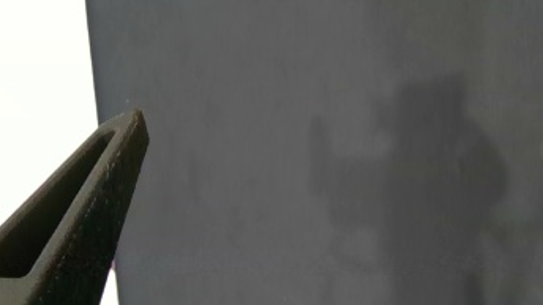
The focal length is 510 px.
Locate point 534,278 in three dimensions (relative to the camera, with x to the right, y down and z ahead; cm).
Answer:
(18.2, 8.7, 34.4)

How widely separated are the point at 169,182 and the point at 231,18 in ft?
0.450

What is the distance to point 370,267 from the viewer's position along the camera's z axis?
0.376 metres

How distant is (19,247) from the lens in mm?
86

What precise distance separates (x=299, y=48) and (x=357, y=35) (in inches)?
1.68

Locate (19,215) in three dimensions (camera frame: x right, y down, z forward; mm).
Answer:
(-42, 10, 88)

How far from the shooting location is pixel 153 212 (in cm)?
42.1

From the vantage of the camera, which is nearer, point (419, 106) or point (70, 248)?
point (70, 248)

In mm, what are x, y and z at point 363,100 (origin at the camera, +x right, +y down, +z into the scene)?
(66, -37, 359)

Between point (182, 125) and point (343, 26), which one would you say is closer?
point (343, 26)

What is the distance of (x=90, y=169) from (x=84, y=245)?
0.70 inches

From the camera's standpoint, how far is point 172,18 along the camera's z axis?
390 millimetres

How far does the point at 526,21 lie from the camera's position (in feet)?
1.052

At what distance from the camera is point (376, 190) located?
367 mm

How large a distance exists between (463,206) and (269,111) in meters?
0.154

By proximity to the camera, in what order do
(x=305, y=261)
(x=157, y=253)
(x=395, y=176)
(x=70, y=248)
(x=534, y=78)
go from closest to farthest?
(x=70, y=248), (x=534, y=78), (x=395, y=176), (x=305, y=261), (x=157, y=253)

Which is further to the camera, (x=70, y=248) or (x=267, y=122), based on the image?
(x=267, y=122)

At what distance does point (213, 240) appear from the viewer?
1.342 feet

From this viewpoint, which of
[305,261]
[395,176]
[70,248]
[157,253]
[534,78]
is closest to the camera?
[70,248]

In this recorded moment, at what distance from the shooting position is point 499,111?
1.096 feet

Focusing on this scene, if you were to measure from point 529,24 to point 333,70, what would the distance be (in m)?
0.132

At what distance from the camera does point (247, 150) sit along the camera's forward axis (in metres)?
0.390

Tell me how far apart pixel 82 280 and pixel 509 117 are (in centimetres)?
31.3
